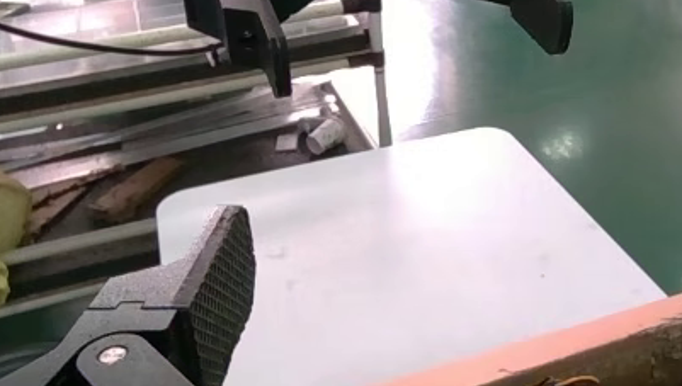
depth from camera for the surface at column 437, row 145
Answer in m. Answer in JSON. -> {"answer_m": 1.21}
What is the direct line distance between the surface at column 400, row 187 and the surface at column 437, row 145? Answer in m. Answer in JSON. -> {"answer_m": 0.13}
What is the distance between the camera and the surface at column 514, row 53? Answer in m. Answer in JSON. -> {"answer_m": 3.26}
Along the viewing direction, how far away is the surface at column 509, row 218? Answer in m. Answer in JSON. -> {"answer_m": 1.02}
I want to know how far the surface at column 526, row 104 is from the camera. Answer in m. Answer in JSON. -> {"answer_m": 2.87}
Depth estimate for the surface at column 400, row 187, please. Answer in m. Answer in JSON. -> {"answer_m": 1.12}
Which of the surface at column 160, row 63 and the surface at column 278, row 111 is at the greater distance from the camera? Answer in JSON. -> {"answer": "surface at column 278, row 111"}
